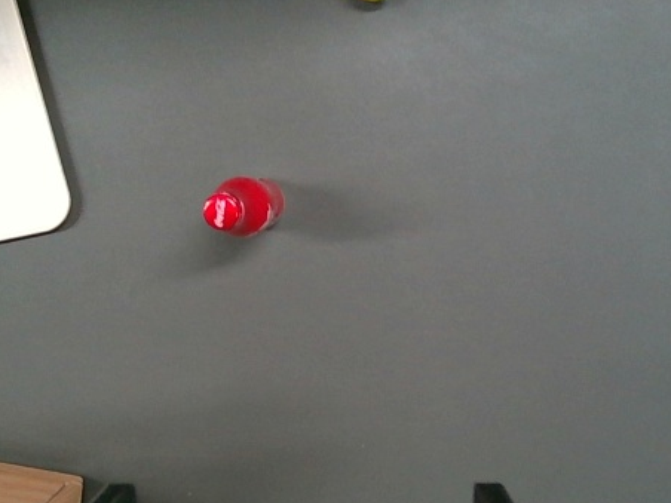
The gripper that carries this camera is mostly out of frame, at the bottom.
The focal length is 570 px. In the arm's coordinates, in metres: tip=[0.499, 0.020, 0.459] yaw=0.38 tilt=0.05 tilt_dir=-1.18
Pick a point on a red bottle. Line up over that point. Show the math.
Red bottle: pixel (244, 208)
Where the gripper would land: (327, 271)
Gap right in the picture ≈ -0.060 m
Gap up in the picture ≈ 0.071 m
Picture right, in the arm's axes = (cos(yaw), sin(yaw)) = (cos(0.38), sin(0.38)) = (0.929, 0.371)
Picture up, in the arm's axes = (-sin(yaw), cos(yaw)) = (-0.371, 0.929)
Move = gap right × picture right + gap up × picture up = -0.060 × (0.929, 0.371) + 0.071 × (-0.371, 0.929) = (-0.082, 0.044) m
New position = tip + move = (0.499, 0.020) + (-0.082, 0.044) = (0.417, 0.064) m
Length of the move = √((-0.082)² + 0.044²) = 0.093 m
Already lined up (within 0.02 m)? 0.093 ≥ 0.02, so no
